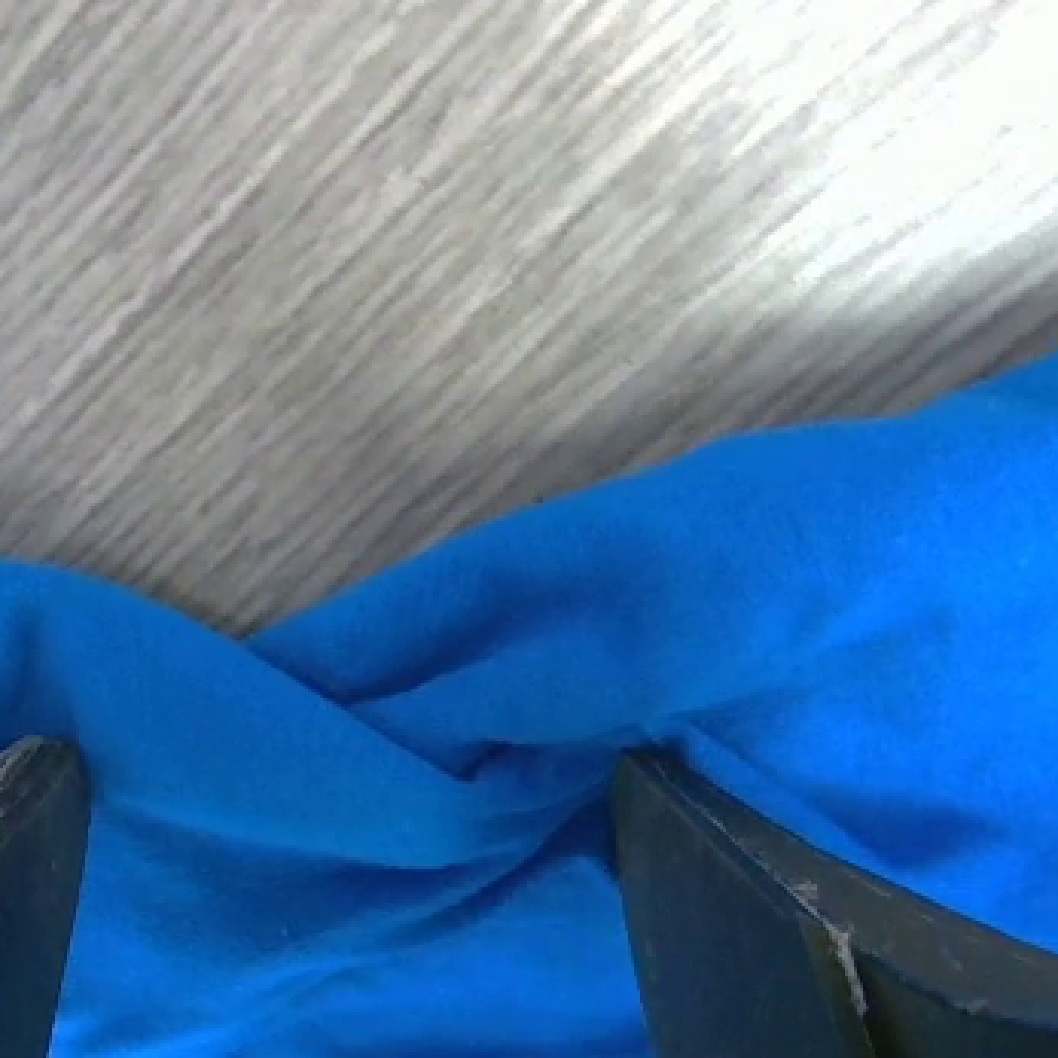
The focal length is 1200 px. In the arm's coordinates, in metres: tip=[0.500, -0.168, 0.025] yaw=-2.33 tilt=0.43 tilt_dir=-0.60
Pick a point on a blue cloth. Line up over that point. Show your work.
Blue cloth: at (1004, 641)
Spot straight below the gripper: (347, 766)
Gap right in the picture ≈ 0.073 m
Gap up in the picture ≈ 0.024 m
Picture right, in the arm's axes = (cos(yaw), sin(yaw)) = (cos(-2.33), sin(-2.33)) = (-0.688, -0.725)
Picture up, in the arm's axes = (-sin(yaw), cos(yaw)) = (0.725, -0.688)
Move = gap right × picture right + gap up × picture up = 0.073 × (-0.688, -0.725) + 0.024 × (0.725, -0.688) = (-0.033, -0.069) m
New position = tip + move = (0.500, -0.168) + (-0.033, -0.069) = (0.467, -0.237) m
Distance to move = √((-0.033)² + (-0.069)²) = 0.076 m
Lined up to begin with (within 0.02 m)? 0.076 ≥ 0.02, so no
